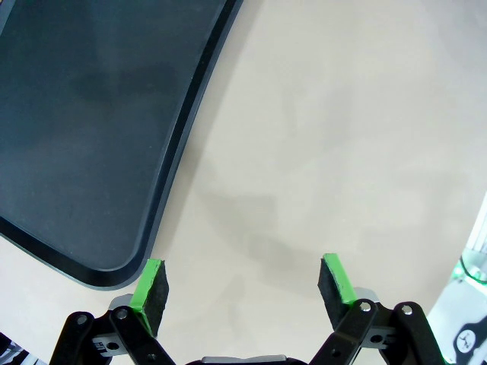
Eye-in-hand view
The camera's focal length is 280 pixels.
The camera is 8 in above the table.
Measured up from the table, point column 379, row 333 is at 5 in.
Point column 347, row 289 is 4 in above the table.
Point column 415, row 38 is 0 in above the table.
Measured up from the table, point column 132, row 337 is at 6 in.
